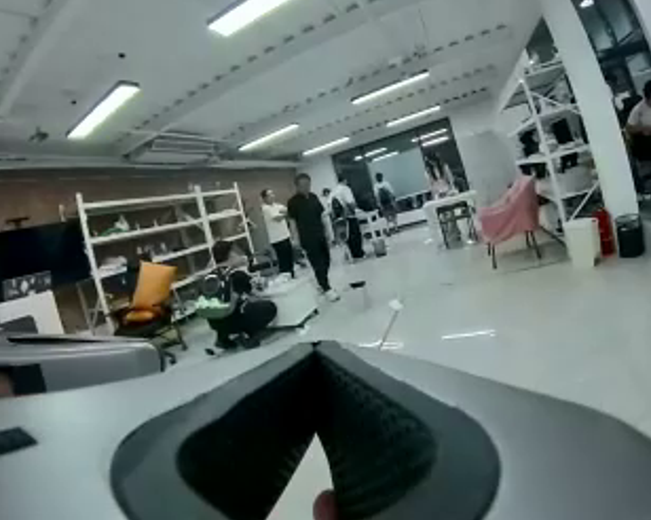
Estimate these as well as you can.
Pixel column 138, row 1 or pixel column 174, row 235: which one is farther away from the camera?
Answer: Pixel column 174, row 235
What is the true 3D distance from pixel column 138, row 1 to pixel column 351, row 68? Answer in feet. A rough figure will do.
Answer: 10 ft
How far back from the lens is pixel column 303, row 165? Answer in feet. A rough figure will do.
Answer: 18 ft
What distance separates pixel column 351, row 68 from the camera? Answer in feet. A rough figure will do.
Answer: 13 ft
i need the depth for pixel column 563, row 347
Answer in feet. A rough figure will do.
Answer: 5 ft
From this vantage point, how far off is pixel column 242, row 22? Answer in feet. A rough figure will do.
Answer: 5 ft
